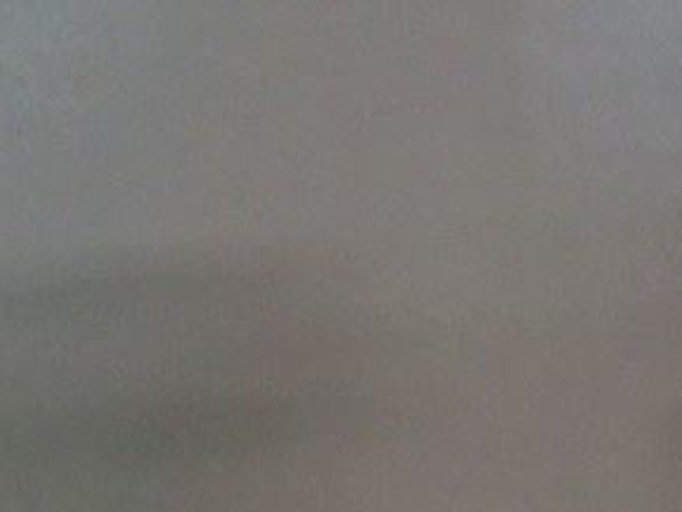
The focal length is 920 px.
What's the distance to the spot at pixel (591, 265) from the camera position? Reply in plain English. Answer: The spot at pixel (591, 265) lies at roughly 22.9 inches from the camera.
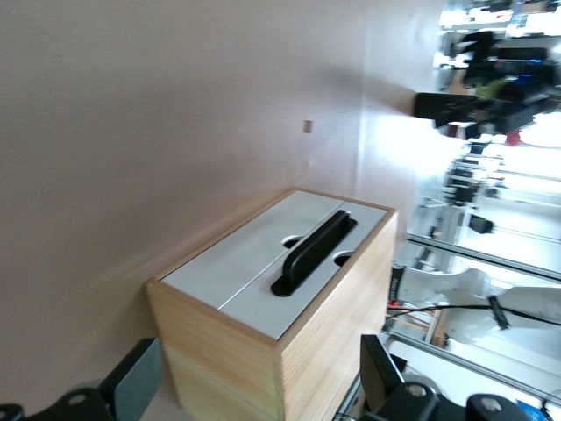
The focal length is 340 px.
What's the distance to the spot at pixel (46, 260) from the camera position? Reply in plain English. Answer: The spot at pixel (46, 260) lies at roughly 12.6 inches from the camera.
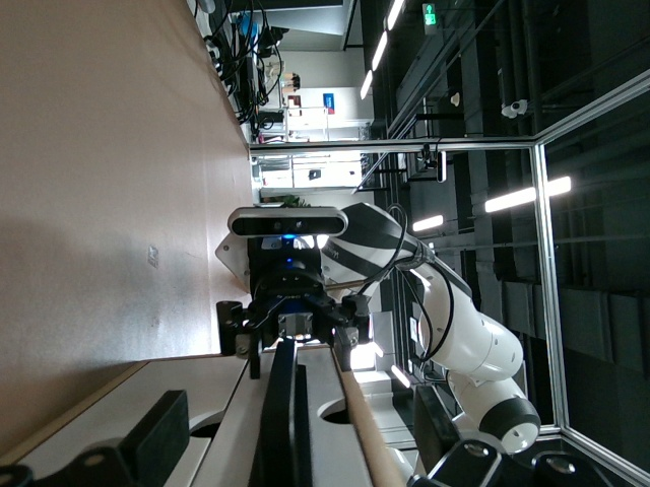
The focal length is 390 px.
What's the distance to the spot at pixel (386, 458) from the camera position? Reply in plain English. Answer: The spot at pixel (386, 458) lies at roughly 7.5 inches from the camera.
